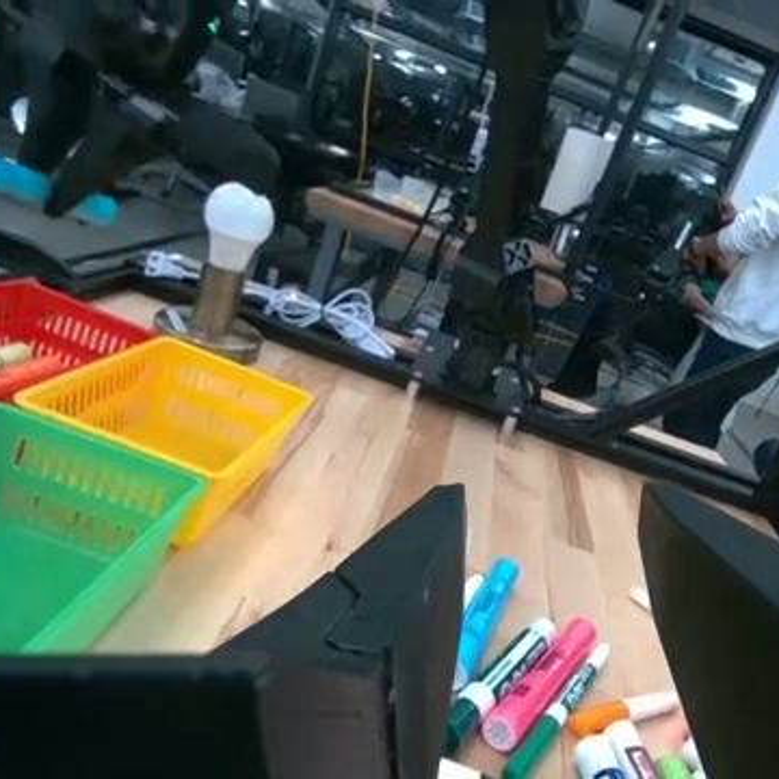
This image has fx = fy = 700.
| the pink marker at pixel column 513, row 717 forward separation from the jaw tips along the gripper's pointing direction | 17 centimetres. |
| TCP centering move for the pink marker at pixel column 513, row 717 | Left by 0 centimetres, down by 21 centimetres. |
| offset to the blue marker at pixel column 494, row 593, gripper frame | Left by 1 centimetre, down by 20 centimetres, forward by 26 centimetres. |
